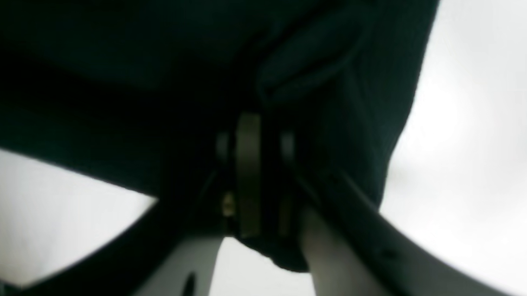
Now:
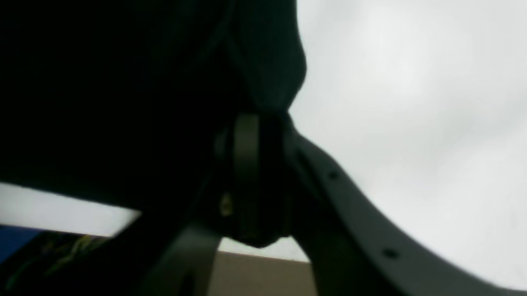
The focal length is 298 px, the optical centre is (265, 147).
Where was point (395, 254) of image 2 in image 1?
on the gripper
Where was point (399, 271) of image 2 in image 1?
on the gripper
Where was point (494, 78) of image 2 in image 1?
[516, 249]
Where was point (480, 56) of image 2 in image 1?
[506, 230]
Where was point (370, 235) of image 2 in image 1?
on the gripper
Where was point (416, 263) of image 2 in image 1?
on the gripper
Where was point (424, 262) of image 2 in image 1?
on the gripper
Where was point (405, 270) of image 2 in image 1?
on the gripper
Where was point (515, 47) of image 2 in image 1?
out of view
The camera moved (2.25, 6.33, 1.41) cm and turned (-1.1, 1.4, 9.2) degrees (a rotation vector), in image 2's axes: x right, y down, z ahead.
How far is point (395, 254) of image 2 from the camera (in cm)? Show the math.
Same point in image 1: it moves with the camera, so can't triangulate
Depth by eye ~ 5.6 cm
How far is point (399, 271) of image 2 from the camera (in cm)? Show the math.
Same point in image 1: it moves with the camera, so can't triangulate
Depth by eye ~ 5.1 cm
